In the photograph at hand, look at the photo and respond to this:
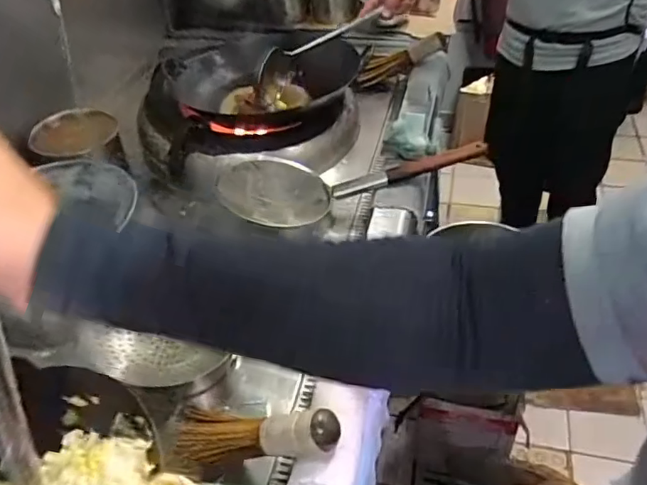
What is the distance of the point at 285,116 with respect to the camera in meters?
1.169

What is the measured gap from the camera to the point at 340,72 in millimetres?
1458

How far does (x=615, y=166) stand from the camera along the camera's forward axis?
232.7 centimetres

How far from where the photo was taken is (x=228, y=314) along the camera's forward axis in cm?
32.7

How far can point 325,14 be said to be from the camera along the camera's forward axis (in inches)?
65.59

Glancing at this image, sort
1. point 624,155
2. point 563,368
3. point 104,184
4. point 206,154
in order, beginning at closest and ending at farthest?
point 563,368 < point 104,184 < point 206,154 < point 624,155

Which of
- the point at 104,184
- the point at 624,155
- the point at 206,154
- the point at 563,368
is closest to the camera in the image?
the point at 563,368

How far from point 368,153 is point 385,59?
1.079ft

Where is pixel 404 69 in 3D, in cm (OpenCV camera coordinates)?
(22.9, -49.2, 152.2)

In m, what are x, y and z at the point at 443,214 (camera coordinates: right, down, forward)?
(0.500, -0.120, 2.243)

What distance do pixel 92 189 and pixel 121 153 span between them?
10.24 inches

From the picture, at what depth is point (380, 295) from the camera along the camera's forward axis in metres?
0.339

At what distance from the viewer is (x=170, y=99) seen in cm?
127.8

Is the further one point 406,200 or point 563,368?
point 406,200

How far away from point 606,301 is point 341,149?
1054 millimetres

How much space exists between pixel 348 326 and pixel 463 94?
6.867ft

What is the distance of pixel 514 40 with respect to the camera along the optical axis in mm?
1347

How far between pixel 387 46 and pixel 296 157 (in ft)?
1.942

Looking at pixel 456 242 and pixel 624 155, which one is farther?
pixel 624 155

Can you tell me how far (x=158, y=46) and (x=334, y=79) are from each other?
0.704m

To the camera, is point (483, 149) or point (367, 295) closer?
point (367, 295)

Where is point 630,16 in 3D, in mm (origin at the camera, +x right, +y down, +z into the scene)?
(694, -512, 1211)

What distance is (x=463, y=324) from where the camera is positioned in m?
0.337
